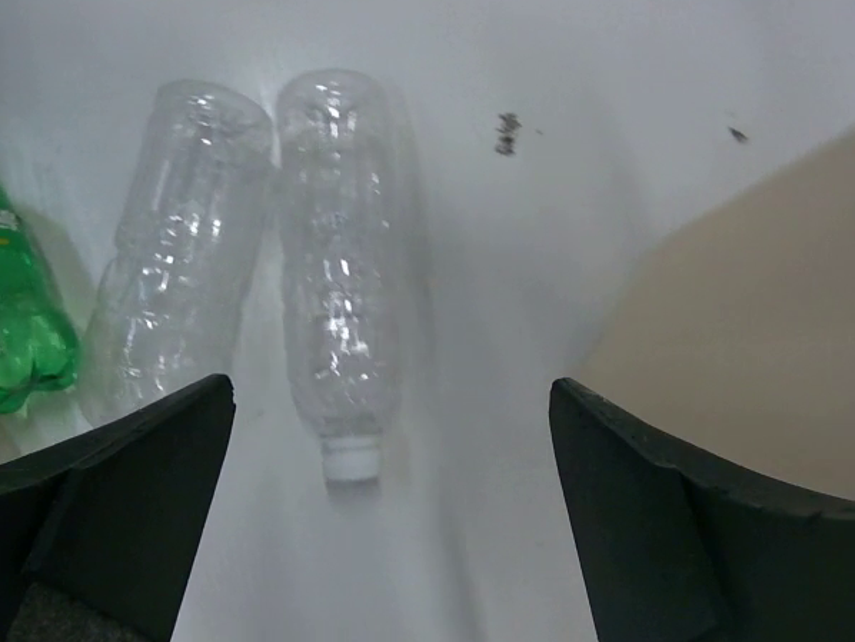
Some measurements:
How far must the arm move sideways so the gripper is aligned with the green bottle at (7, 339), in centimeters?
left by 18.3 cm

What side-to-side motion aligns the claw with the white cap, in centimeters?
left by 2.4 cm

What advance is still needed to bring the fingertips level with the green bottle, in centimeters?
7.7 cm

